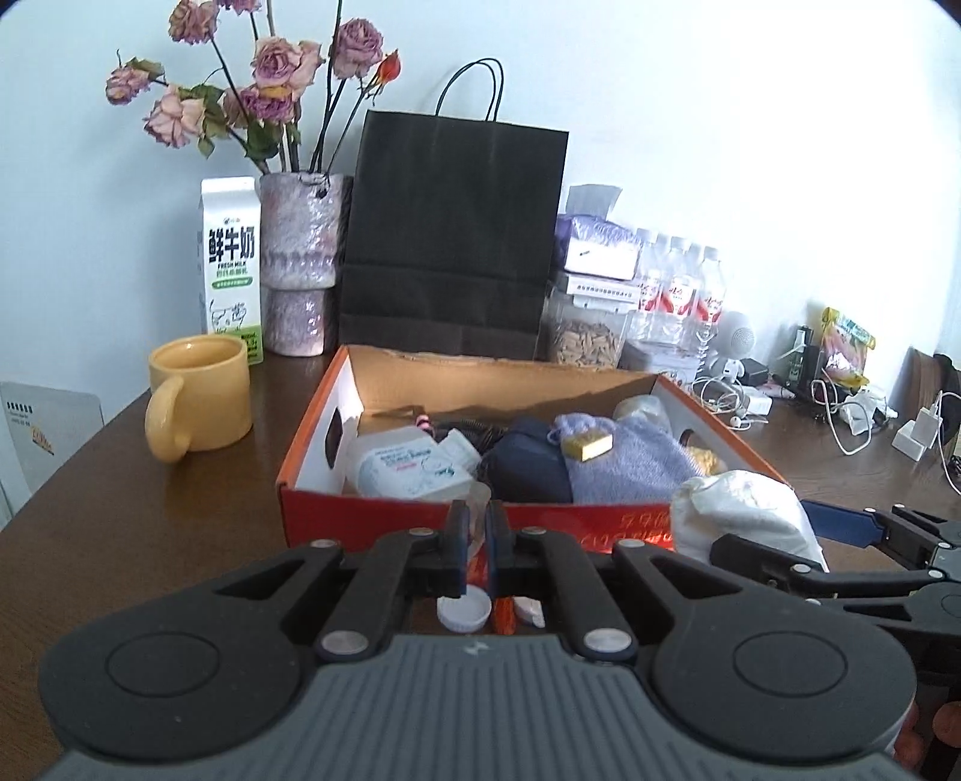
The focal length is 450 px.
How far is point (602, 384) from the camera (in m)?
0.449
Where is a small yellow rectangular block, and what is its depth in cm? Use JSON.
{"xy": [587, 444], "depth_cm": 30.6}
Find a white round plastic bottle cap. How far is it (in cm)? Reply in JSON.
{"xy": [462, 609], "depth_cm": 22.2}
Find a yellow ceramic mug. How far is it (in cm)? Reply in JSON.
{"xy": [200, 394], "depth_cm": 31.0}
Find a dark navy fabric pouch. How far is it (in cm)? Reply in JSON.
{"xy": [529, 465], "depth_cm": 29.6}
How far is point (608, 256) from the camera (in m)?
0.512
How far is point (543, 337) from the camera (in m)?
0.592
